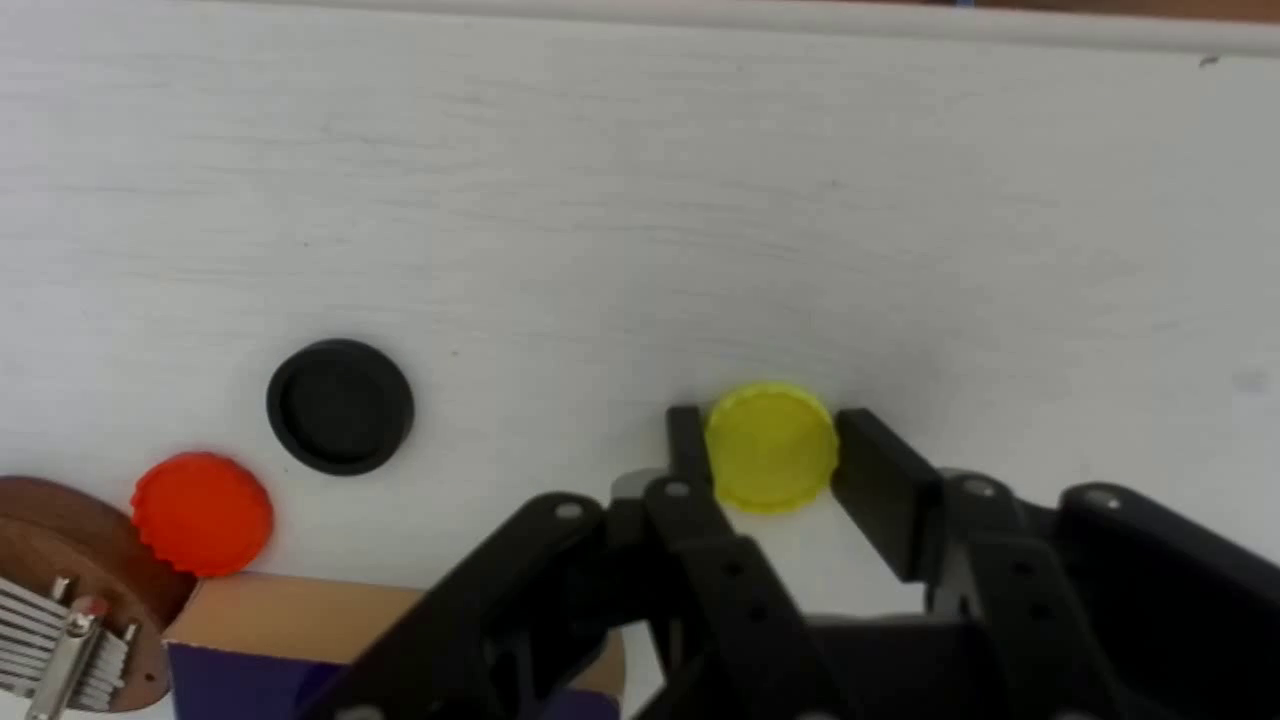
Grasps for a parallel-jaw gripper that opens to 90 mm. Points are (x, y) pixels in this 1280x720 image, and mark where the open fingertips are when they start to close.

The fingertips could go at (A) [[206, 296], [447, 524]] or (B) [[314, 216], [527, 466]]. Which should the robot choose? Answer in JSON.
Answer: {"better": "A", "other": "misses"}

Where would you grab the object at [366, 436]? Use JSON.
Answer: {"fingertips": [[256, 319], [424, 486]]}

